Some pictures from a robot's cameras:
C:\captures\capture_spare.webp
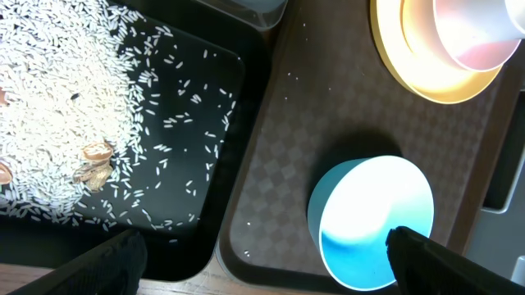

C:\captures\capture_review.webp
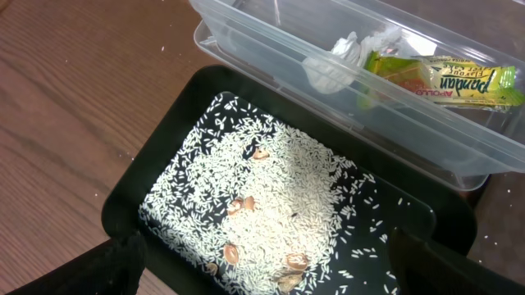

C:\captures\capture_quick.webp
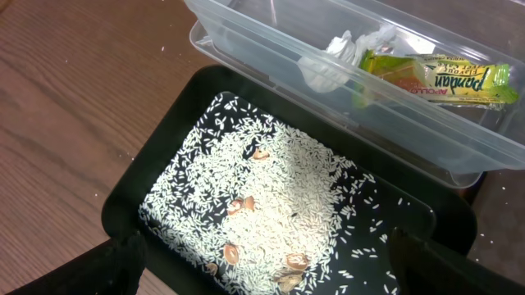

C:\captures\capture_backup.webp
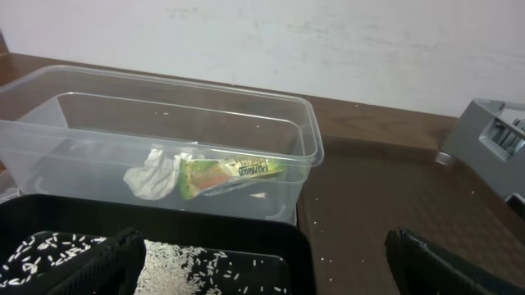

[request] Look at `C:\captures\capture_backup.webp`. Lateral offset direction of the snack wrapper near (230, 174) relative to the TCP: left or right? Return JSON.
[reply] {"answer": "left"}
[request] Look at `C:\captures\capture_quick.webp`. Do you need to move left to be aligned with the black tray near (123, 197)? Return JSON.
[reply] {"answer": true}
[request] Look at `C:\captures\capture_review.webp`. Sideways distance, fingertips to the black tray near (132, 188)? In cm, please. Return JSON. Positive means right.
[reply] {"right_cm": -12.8}
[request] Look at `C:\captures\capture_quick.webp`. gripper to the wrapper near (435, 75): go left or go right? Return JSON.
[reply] {"answer": "right"}
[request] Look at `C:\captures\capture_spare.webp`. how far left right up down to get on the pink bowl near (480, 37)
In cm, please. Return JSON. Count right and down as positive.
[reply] {"right_cm": 18.0, "down_cm": -5.9}
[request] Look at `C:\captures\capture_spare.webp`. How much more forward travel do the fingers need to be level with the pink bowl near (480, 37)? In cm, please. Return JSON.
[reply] {"answer_cm": 16.7}
